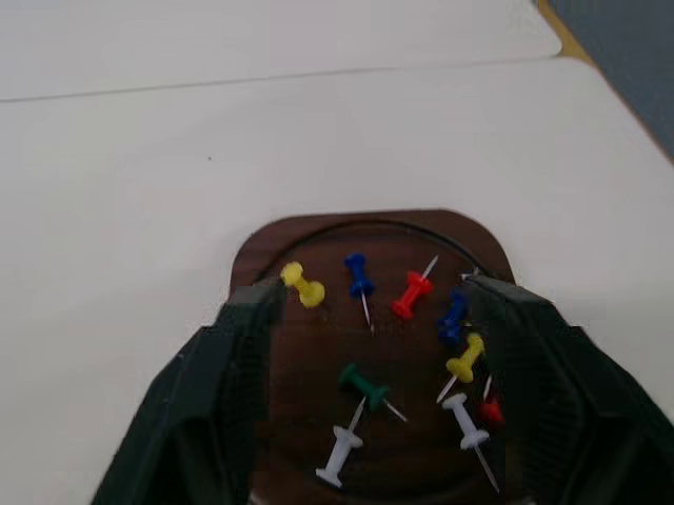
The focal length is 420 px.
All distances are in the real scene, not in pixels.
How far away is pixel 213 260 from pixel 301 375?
60mm

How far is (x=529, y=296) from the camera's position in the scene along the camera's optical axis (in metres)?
0.09

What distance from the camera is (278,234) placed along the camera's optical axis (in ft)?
0.52

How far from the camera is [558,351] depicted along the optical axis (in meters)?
0.07

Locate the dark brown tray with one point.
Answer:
[369,237]

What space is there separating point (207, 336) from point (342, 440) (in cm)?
6.4

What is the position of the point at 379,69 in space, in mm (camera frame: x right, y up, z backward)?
(25, 100, -223)

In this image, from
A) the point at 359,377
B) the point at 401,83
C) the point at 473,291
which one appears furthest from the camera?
the point at 401,83

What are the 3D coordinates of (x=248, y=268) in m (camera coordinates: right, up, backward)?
(-0.031, -0.005, -0.151)

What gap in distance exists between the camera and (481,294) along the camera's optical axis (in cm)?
9.5

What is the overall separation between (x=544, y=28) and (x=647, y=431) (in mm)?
264

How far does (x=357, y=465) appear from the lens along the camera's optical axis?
0.393 ft

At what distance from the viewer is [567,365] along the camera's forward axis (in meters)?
0.07

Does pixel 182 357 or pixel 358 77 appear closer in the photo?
pixel 182 357

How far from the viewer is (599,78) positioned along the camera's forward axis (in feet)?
0.74

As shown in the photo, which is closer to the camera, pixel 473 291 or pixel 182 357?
pixel 182 357

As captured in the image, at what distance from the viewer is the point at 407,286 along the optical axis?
5.96 inches

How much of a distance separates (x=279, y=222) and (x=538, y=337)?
111 millimetres
